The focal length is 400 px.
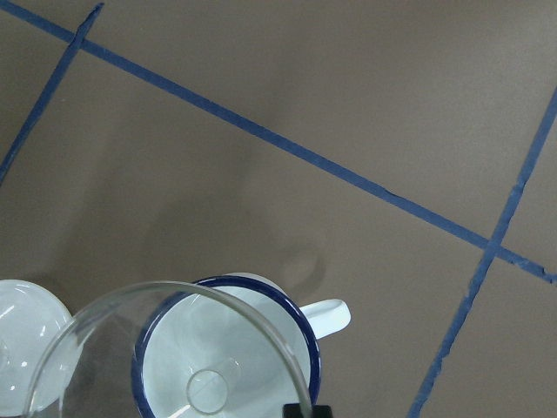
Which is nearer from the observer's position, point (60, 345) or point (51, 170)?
point (60, 345)

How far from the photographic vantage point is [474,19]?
35.1cm

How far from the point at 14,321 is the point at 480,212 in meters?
0.394

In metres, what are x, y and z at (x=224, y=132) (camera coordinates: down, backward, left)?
(-0.066, -0.343, 0.046)

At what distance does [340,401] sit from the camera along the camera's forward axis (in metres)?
0.332

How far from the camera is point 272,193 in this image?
34.0cm

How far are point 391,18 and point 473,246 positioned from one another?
0.208m

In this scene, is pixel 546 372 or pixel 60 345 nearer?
pixel 60 345

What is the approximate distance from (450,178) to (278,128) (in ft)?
0.496

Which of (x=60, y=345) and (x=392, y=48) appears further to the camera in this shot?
(x=392, y=48)

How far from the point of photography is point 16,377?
323 mm

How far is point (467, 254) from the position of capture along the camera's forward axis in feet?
1.110

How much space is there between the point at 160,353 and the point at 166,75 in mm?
233

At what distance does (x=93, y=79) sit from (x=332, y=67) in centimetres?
20.4

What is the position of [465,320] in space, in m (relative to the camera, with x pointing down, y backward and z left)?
(0.092, -0.335, -0.155)

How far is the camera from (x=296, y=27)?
35.0 centimetres

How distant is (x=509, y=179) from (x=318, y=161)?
163 mm

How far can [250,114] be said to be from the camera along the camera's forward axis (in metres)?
0.344

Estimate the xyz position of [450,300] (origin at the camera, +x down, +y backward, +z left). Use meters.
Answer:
(0.074, -0.336, -0.143)

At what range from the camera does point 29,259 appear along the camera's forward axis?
0.336 m

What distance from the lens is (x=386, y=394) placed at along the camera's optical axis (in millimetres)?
332
